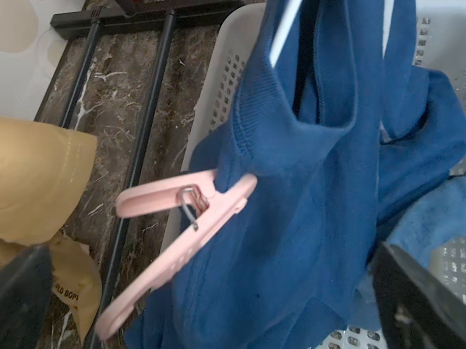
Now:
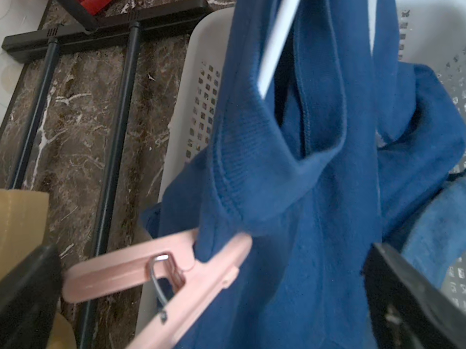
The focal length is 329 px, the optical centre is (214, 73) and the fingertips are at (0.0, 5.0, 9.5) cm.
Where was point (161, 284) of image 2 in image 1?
[189, 208]
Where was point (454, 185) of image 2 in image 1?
[450, 182]
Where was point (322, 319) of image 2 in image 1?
[316, 279]
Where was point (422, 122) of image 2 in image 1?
[428, 123]
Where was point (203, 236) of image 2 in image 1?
[221, 172]
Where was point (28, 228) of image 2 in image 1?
[81, 161]
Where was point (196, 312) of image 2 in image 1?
[215, 228]
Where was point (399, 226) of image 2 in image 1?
[395, 213]
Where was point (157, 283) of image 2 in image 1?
[186, 207]
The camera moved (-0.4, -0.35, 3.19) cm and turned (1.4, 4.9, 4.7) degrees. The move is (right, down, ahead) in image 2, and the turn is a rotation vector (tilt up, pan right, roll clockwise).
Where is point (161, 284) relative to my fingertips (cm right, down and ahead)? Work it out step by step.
In image 1: (189, 208)
Lens distortion: small
Without the rotation = (189, 208) rotated by (-1.4, -4.9, -4.7) degrees = (172, 222)
Shift in y = 222 − 284 = -62 px
Pixels from centre = 222 − 73 = 149 px
Depth = (focal length × move down − pixels from centre × move ahead) / shift = (329 × (-0.35) − 149 × 3.19) / (-62) = (-115.15 − 475.31) / (-62) = -590.46 / (-62) = 9.5 cm
Right of the camera ≈ -1.5 cm
Down from the camera ≈ 5.7 cm
Offset = (right, down, depth) − fingertips = (-1.5, 5.7, 9.5) − (0.0, 5.0, 9.5) = (-1.5, 0.7, 0.0) cm
Between the fingers? yes
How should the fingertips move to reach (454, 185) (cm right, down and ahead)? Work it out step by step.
In image 1: (450, 182)
Lens distortion: small
Without the rotation = (450, 182) rotated by (-1.4, -4.9, -4.7) degrees = (419, 167)
Shift in x = 419 − 454 = -35 px
Pixels from centre = 419 − 214 = 205 px
Depth = (focal length × move right − pixels from centre × move ahead) / shift = (329 × (-0.4) − 205 × 3.19) / (-35) = (-131.6 − 653.95) / (-35) = -785.55 / (-35) = 22.4 cm
Right of the camera ≈ 16.3 cm
Down from the camera ≈ 7.2 cm
Offset = (right, down, depth) − fingertips = (16.3, 7.2, 22.4) − (0.0, 5.0, 9.5) = (16.3, 2.2, 12.9) cm
Between the fingers? no
